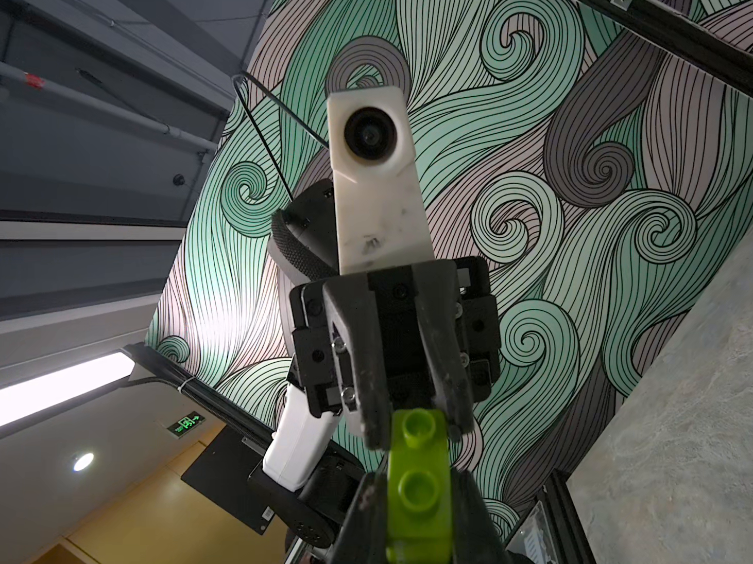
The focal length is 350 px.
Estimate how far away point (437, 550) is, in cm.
7.2
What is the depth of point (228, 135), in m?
0.76
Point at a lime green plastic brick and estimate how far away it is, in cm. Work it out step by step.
Position in the image: (418, 503)
Edge pixels: (388, 505), (450, 506)
Span in pixels = sqrt((450 - 388)^2 + (506 - 505)^2) = 62 px
True span: about 1.4 cm
Distance from the camera = focal length * true span / span in pixels = 350 * 1.4 / 62 = 7.9 cm
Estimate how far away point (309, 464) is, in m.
0.40
